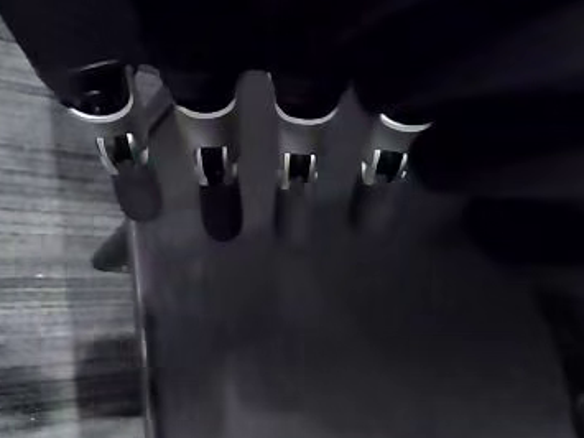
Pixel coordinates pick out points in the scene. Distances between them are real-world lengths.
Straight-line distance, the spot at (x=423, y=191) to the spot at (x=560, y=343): 4 inches.
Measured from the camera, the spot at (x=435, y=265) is 7 inches away.
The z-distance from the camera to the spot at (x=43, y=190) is 23 inches.
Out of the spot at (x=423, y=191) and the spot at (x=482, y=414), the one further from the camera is the spot at (x=423, y=191).
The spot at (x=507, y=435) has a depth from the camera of 6 inches.
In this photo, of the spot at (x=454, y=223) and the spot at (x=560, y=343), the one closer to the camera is the spot at (x=560, y=343).
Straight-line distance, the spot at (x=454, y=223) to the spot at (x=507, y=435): 3 inches.
